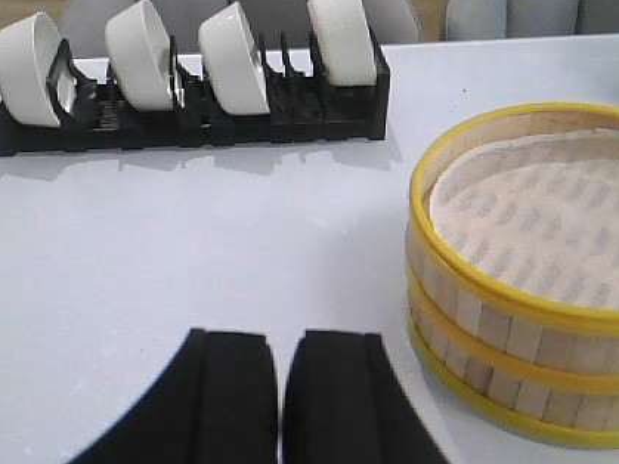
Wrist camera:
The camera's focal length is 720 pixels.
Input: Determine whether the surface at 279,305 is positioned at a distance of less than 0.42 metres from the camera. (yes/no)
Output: No.
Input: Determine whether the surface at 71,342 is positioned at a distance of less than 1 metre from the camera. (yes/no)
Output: Yes.
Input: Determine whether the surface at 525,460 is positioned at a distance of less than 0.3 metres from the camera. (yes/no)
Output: No.
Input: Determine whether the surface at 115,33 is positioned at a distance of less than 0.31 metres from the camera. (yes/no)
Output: No.
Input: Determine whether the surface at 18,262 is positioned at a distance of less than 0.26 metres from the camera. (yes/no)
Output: No.
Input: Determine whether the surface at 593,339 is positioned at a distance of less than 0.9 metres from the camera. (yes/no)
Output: Yes.
